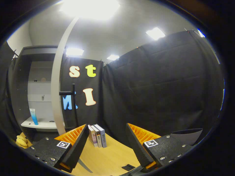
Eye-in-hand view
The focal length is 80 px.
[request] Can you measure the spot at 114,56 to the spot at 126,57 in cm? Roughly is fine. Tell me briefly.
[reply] Measured in 3D, the distance from the spot at 114,56 to the spot at 126,57 is 188 centimetres.
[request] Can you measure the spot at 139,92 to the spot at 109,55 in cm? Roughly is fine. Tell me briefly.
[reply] Measured in 3D, the distance from the spot at 139,92 to the spot at 109,55 is 230 centimetres.
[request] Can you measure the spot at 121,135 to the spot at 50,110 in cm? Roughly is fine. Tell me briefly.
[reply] Measured in 3D, the distance from the spot at 121,135 to the spot at 50,110 is 96 centimetres.
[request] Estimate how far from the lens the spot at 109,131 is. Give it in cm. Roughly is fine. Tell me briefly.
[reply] The camera sees the spot at 109,131 at a depth of 112 centimetres.
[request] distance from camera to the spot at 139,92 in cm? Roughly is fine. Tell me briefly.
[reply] The distance between the lens and the spot at 139,92 is 85 centimetres.
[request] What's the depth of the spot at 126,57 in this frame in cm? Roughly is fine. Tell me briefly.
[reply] Relative to the camera, the spot at 126,57 sits at a depth of 104 centimetres.
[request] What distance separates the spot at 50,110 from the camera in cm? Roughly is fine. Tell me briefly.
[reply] The depth of the spot at 50,110 is 49 centimetres.
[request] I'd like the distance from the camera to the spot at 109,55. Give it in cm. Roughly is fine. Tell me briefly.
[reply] Relative to the camera, the spot at 109,55 sits at a depth of 262 centimetres.
